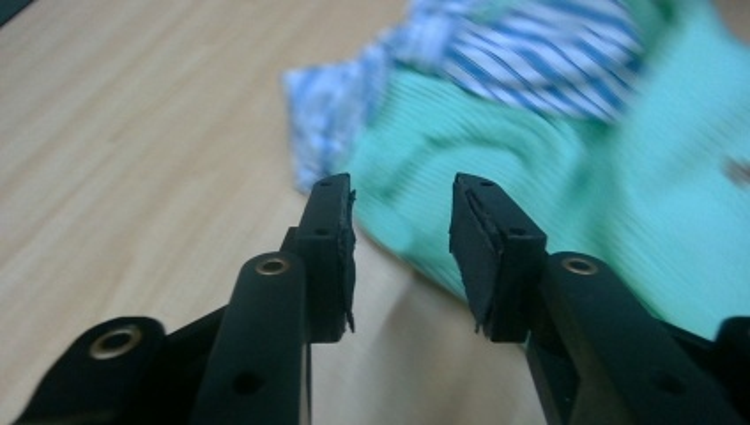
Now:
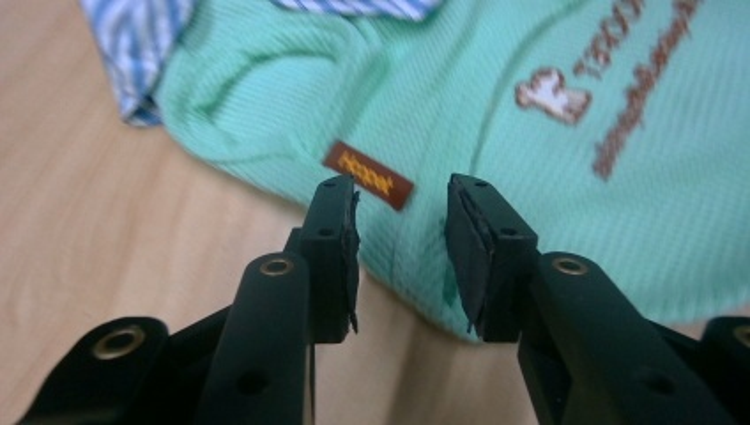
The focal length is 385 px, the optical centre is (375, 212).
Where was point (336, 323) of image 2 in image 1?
on the gripper
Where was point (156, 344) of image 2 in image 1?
on the gripper
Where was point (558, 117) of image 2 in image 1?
out of view
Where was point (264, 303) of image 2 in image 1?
on the gripper
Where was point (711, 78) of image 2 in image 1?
out of view
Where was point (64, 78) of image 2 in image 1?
[233, 133]
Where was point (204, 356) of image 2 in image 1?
on the gripper
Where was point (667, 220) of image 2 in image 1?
out of view
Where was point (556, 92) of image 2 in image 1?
out of view
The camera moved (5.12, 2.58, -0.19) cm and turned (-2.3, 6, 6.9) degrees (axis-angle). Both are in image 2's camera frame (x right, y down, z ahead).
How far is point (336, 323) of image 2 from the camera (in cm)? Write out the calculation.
In image 1: it moves with the camera, so can't triangulate
Depth ≈ 8.1 cm
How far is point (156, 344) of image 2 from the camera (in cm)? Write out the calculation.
In image 1: it moves with the camera, so can't triangulate
Depth ≈ 5.6 cm
